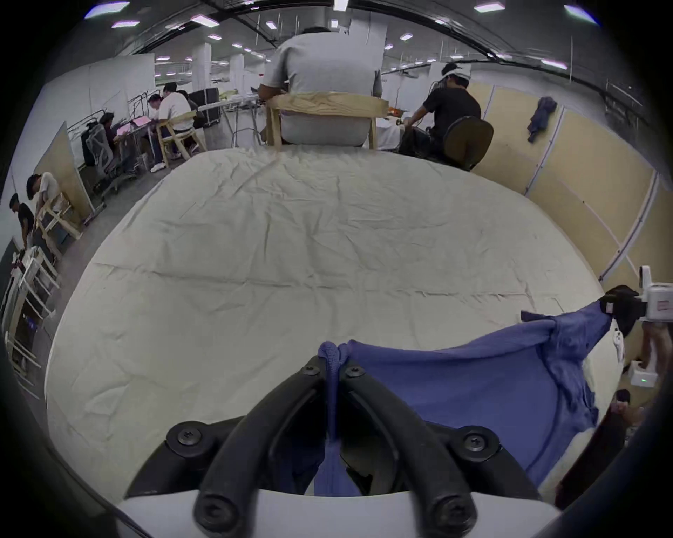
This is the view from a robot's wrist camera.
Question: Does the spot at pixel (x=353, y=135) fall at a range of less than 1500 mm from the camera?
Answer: yes

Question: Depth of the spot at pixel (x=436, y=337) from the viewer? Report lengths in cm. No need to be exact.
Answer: The camera sees the spot at pixel (x=436, y=337) at a depth of 23 cm.

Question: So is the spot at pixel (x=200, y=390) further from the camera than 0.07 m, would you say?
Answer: yes

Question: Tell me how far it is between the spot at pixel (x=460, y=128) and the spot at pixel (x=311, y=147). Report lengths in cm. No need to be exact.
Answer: The segment joining the spot at pixel (x=460, y=128) and the spot at pixel (x=311, y=147) has a length of 102 cm.

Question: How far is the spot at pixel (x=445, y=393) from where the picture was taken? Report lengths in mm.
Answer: Seen from the camera, the spot at pixel (x=445, y=393) lies at a depth of 166 mm.

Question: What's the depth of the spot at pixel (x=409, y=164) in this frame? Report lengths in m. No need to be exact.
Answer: The spot at pixel (x=409, y=164) sits 0.67 m from the camera.

